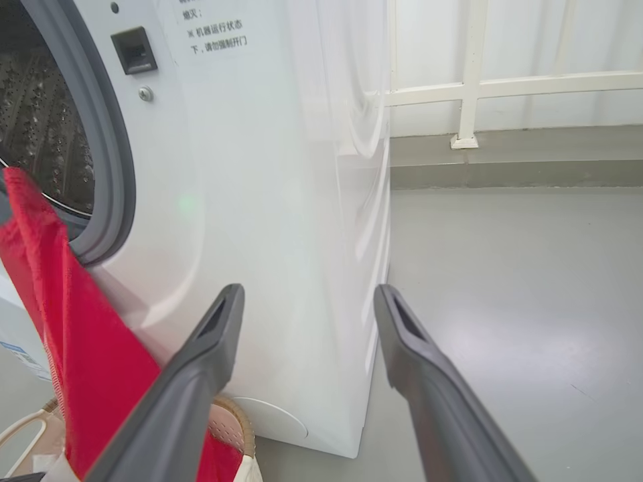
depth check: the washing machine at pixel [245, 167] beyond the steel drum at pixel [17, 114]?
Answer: No.
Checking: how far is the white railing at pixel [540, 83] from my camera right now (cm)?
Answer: Roughly 90.4 cm.
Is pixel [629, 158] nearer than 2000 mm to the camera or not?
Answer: Yes.
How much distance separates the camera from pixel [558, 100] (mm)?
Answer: Roughly 1000 mm.
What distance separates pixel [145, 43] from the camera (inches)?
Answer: Roughly 6.9 in.
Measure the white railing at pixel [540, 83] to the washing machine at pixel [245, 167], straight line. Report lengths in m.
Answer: Roughly 1.014 m.
